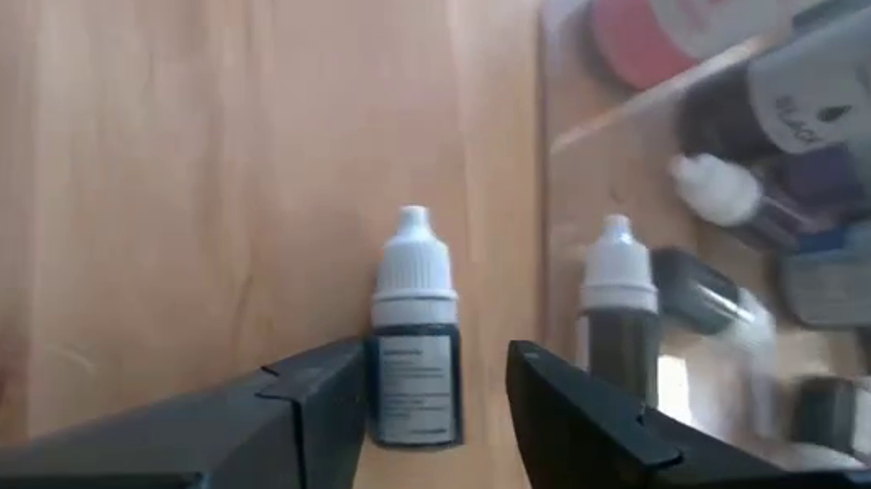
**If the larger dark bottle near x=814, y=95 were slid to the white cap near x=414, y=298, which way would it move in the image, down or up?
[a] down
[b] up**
[a]

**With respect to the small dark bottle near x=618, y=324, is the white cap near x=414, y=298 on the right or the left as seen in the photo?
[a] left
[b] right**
[a]

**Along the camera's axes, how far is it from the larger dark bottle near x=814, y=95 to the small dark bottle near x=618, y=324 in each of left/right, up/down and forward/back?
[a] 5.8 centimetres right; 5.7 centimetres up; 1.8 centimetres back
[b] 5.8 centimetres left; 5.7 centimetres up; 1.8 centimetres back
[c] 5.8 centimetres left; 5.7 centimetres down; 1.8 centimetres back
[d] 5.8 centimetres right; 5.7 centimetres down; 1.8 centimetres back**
[c]

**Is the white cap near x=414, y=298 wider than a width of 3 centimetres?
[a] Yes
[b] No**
[b]

